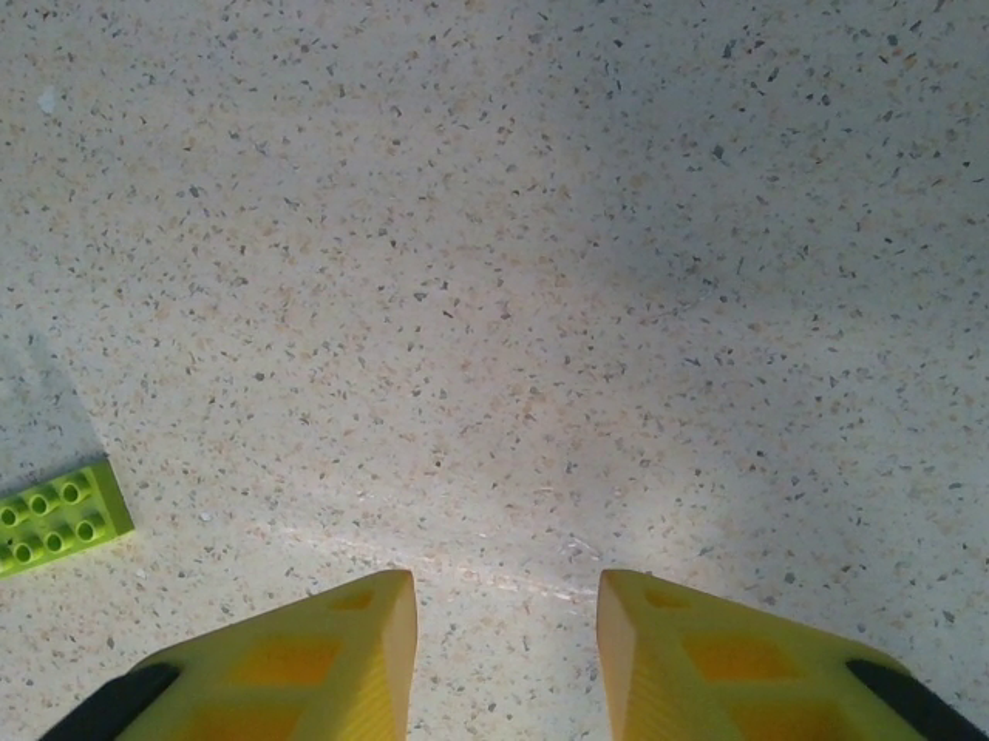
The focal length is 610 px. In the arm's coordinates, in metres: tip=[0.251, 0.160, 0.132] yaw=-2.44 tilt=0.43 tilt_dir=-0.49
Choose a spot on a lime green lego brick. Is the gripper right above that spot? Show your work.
Lime green lego brick: pixel (73, 513)
Spot straight below the gripper: (562, 454)
Gap right in the picture ≈ -0.195 m
Gap up in the picture ≈ -0.028 m
Picture right, in the arm's axes = (cos(yaw), sin(yaw)) = (cos(-2.44), sin(-2.44)) = (-0.764, -0.645)
Picture up, in the arm's axes = (-sin(yaw), cos(yaw)) = (0.645, -0.764)
Move = gap right × picture right + gap up × picture up = -0.195 × (-0.764, -0.645) + (-0.028) × (0.645, -0.764) = (0.131, 0.147) m
Target = tip + move = (0.251, 0.160) + (0.131, 0.147) = (0.382, 0.307) m
Distance to move = √(0.131² + 0.147²) = 0.197 m
Lined up (within 0.02 m)? 0.197 ≥ 0.02, so no
